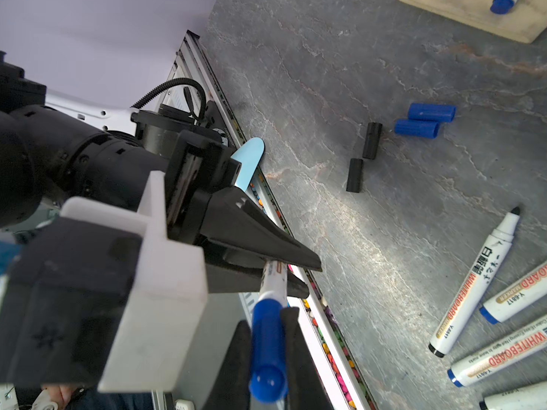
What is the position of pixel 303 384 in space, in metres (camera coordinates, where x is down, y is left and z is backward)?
(0.042, -0.007, -0.066)

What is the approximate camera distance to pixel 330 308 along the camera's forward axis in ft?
0.979

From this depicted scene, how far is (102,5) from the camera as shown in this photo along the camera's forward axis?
458 millimetres

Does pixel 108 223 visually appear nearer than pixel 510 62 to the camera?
Yes

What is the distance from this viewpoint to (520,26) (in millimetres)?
185

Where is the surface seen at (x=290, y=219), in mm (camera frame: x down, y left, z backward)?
(17, -23, -340)

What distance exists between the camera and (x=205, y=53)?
0.506 m

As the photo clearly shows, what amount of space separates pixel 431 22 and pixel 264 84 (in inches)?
8.74

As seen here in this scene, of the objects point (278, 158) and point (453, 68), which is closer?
point (453, 68)

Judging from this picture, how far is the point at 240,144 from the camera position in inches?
16.72

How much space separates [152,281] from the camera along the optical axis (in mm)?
63

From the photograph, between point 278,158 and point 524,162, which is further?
point 278,158

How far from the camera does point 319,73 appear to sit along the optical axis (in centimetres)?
31.2

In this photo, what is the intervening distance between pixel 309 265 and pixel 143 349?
0.354ft

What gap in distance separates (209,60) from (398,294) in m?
0.505

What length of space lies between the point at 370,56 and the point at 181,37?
0.492 meters

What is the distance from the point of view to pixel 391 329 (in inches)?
9.95
